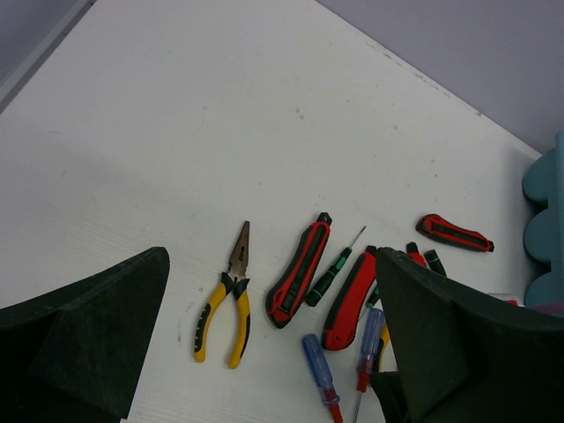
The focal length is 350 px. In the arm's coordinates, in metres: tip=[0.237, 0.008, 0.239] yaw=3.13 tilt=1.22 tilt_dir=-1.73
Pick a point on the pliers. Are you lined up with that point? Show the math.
Pliers: at (233, 281)
Spot straight below the gripper: (191, 297)
Gap right in the picture ≈ 0.045 m
Gap up in the picture ≈ 0.019 m
Picture right, in the arm's axes = (cos(yaw), sin(yaw)) = (cos(3.13), sin(3.13)) = (-1.000, 0.012)
Picture up, in the arm's axes = (-sin(yaw), cos(yaw)) = (-0.012, -1.000)
Move = gap right * picture right + gap up * picture up = 0.045 * (-1.000, 0.012) + 0.019 * (-0.012, -1.000) = (-0.045, -0.018) m
Target = tip + move = (0.237, 0.008) + (-0.045, -0.018) = (0.192, -0.010) m
Length of the move = sqrt((-0.045)^2 + (-0.018)^2) = 0.048 m
Lined up (within 0.02 m)? 0.048 >= 0.02, so no
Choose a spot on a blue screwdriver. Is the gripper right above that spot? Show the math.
Blue screwdriver: at (312, 345)
Spot straight below the gripper: (191, 297)
Gap right in the picture ≈ 0.141 m
Gap up in the picture ≈ -0.051 m
Picture right, in the arm's axes = (cos(yaw), sin(yaw)) = (cos(3.13), sin(3.13)) = (-1.000, 0.012)
Picture up, in the arm's axes = (-sin(yaw), cos(yaw)) = (-0.012, -1.000)
Move = gap right * picture right + gap up * picture up = 0.141 * (-1.000, 0.012) + (-0.051) * (-0.012, -1.000) = (-0.140, 0.053) m
Target = tip + move = (0.237, 0.008) + (-0.140, 0.053) = (0.097, 0.061) m
Length of the move = sqrt((-0.140)^2 + 0.053^2) = 0.150 m
Lined up (within 0.02 m)? 0.150 >= 0.02, so no
